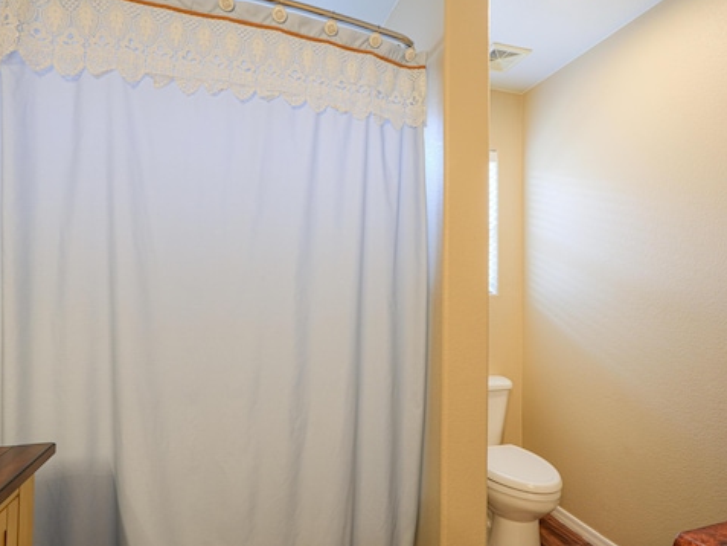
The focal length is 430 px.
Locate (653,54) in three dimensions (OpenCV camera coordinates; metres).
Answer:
(1.25, -0.94, 1.76)

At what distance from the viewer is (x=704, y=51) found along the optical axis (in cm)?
156

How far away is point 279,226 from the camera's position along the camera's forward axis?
4.70 ft

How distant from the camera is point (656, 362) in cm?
171

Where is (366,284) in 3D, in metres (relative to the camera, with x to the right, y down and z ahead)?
(0.02, 0.04, 1.49)

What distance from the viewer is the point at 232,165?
1397 mm

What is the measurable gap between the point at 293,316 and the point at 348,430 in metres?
0.43

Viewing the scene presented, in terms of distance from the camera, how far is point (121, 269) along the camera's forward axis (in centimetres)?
130

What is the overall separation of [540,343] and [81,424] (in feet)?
6.94

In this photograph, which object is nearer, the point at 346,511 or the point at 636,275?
the point at 346,511

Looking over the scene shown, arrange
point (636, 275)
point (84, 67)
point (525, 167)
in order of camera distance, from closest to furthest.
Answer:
point (84, 67) → point (636, 275) → point (525, 167)

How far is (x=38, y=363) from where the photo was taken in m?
1.23

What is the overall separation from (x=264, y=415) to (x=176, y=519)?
370mm

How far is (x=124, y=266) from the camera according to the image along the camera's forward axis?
4.26ft

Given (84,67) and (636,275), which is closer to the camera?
(84,67)

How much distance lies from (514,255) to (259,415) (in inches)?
71.0

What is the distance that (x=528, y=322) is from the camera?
249 centimetres

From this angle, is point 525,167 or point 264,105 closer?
point 264,105

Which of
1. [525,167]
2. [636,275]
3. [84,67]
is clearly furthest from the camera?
[525,167]

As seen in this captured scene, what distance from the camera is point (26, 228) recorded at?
1241 millimetres

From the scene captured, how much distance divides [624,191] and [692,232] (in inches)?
15.1

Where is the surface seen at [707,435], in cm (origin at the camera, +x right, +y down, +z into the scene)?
(130, 61, 150)

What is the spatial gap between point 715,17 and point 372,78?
4.30 ft
